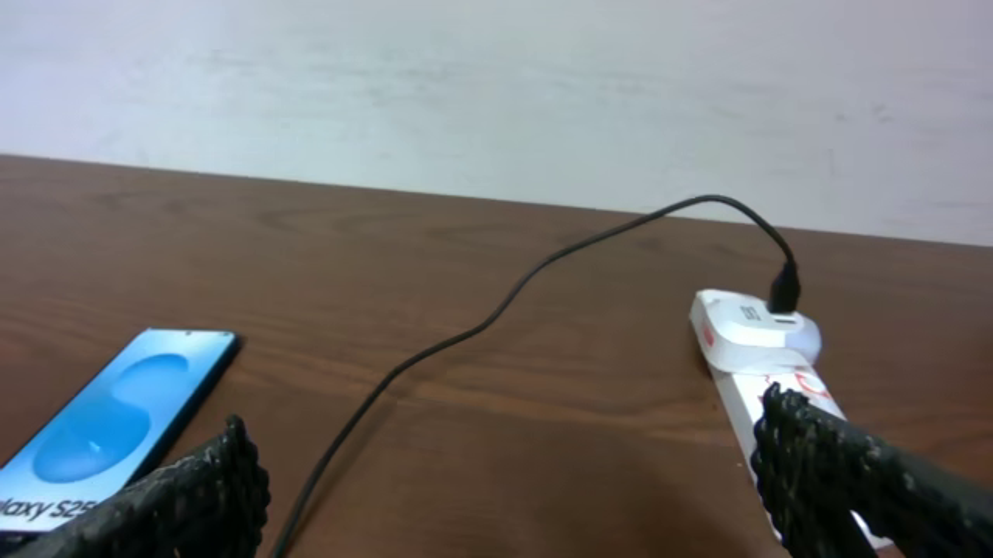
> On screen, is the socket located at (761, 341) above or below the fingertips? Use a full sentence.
In the image, the socket located at (761, 341) is above the fingertips.
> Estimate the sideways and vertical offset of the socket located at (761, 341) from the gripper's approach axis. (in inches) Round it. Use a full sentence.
The sideways and vertical offset from the gripper's axis to the socket located at (761, 341) is 7 in to the right and 4 in down.
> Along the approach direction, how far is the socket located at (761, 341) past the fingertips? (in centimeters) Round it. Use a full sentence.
The socket located at (761, 341) lies ahead of the gripper tips, along the gripper axis, by 20 cm.
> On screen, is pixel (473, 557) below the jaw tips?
Yes.
